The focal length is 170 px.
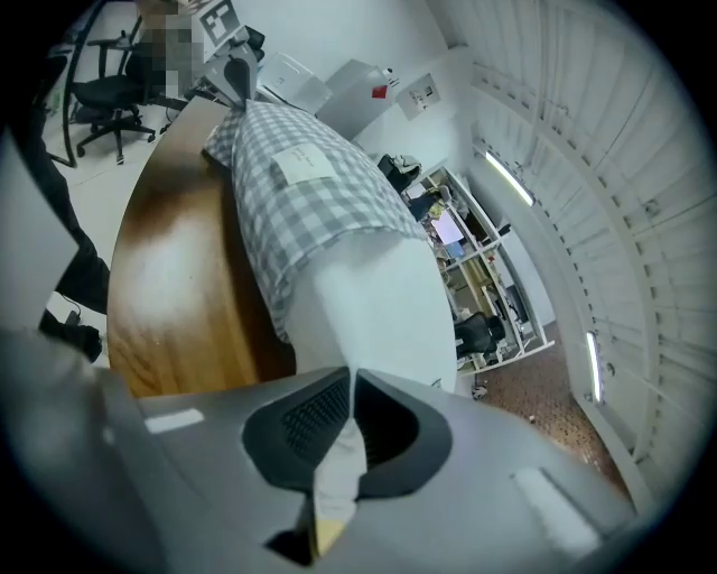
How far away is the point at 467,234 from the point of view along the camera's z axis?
2529 mm

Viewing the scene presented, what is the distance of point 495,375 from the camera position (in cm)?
376.4

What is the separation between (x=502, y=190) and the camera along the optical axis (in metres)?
2.474

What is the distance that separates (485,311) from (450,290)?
69.0 cm

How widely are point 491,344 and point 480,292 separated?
3.645 ft

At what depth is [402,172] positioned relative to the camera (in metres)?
1.500

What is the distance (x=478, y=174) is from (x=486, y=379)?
5298mm

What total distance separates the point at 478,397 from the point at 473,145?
18.522 feet

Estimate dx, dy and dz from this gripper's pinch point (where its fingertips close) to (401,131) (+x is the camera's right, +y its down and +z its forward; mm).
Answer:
(594, -2116, 1740)

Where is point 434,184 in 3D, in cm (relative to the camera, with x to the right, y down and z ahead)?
(142.8, -185.0, 281.7)

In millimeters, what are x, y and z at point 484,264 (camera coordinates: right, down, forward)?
(2035, -289, 2382)

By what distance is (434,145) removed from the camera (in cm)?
221.4

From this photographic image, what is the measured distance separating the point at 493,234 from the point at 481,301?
1.160m

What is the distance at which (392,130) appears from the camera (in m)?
1.798

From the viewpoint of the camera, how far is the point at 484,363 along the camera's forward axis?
219.8 cm

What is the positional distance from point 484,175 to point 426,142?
163.7cm

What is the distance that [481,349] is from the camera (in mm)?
1567

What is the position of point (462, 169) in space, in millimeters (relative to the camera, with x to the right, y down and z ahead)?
(2241, -2432, 2959)

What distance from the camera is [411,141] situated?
2.055 meters
